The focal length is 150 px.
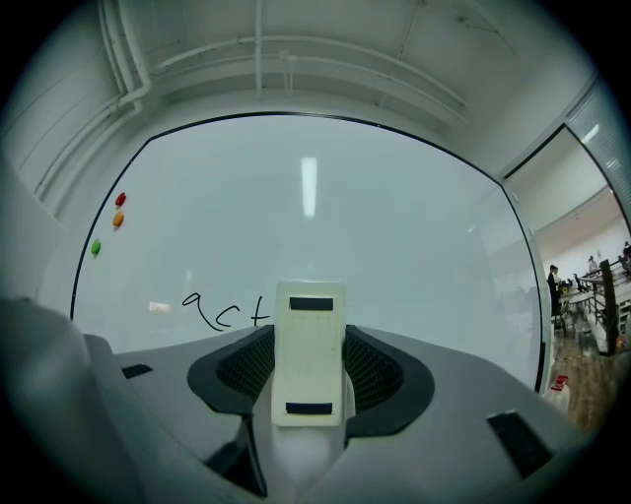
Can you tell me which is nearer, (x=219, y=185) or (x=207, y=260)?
(x=207, y=260)

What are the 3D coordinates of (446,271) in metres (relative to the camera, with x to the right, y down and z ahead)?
(0.168, 0.024, 0.152)

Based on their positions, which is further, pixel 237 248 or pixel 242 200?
pixel 242 200

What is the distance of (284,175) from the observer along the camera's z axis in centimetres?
18.1

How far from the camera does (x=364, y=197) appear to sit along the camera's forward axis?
179mm

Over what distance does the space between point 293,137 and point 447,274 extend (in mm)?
314

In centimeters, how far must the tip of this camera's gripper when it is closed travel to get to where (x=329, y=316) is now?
2.3

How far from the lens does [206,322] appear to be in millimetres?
113

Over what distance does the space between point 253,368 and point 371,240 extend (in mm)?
153

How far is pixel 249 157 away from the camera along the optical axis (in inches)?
7.57

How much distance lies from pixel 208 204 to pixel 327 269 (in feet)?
0.541

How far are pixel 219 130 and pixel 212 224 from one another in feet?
0.817

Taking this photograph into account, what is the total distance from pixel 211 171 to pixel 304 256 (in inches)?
7.54

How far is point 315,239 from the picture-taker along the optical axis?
152 millimetres

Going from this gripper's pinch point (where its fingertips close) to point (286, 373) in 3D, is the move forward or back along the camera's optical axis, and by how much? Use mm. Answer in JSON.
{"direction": "back", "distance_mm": 26}

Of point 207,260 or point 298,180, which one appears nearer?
point 207,260

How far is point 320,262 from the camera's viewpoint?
144 millimetres

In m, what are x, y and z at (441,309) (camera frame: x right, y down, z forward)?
(0.146, 0.066, 0.135)

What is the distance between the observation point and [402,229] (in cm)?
16.7

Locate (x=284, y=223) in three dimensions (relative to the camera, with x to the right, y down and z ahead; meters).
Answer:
(-0.032, -0.030, 0.155)

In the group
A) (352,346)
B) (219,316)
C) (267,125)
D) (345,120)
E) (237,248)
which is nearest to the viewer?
(352,346)

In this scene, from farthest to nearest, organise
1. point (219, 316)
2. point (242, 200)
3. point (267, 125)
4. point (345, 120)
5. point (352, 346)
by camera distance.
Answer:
point (345, 120), point (267, 125), point (242, 200), point (219, 316), point (352, 346)

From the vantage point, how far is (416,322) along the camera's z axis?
0.128 m

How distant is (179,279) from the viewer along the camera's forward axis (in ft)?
0.406

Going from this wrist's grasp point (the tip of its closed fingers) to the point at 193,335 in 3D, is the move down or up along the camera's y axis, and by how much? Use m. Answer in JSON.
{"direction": "down", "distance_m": 0.025}

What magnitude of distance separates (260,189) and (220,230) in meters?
0.070

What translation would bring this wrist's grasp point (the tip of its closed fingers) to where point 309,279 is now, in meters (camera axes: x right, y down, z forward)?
(0.002, -0.028, 0.030)
